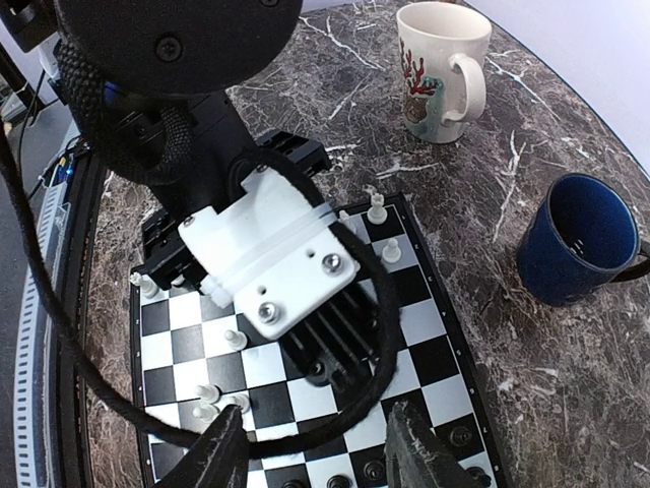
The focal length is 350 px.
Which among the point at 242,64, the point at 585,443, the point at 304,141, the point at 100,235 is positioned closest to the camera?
the point at 242,64

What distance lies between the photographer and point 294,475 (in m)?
0.212

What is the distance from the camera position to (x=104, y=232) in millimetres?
374

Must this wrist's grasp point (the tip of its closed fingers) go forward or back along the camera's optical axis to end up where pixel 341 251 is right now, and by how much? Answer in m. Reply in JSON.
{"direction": "forward", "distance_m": 0.019}

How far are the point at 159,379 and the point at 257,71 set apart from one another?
270mm

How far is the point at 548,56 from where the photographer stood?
44.3cm

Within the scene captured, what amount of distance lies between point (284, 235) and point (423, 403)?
183 millimetres

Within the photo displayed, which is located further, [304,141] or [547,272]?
[547,272]

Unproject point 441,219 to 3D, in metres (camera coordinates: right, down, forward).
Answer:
(0.120, -0.025, 0.319)

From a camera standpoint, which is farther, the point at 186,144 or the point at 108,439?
the point at 108,439

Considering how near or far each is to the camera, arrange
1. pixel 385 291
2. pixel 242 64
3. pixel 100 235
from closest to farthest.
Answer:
pixel 242 64 < pixel 385 291 < pixel 100 235

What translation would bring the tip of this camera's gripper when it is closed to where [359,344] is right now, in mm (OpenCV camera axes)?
(14, -20, 16)

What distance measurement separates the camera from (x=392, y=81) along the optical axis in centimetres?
43.6

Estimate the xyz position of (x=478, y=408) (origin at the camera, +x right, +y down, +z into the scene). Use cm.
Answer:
(11.9, 11.9, 21.7)

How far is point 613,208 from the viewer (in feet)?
0.695

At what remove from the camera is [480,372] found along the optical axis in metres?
0.244

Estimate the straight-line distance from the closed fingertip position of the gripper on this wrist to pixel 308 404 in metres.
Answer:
0.158

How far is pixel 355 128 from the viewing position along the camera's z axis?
396mm

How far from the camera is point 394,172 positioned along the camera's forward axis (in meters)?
0.355

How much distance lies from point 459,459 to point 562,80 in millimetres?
544

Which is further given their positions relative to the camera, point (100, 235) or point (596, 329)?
point (100, 235)

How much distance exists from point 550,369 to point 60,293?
0.516m

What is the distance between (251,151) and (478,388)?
8.78 inches

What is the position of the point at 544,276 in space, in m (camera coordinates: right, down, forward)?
(0.180, 0.024, 0.233)

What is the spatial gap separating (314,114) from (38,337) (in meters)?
0.438

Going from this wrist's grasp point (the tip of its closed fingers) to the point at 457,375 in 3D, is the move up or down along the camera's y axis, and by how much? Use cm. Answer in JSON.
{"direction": "down", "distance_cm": 4.5}

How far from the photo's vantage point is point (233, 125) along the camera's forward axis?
0.142 m
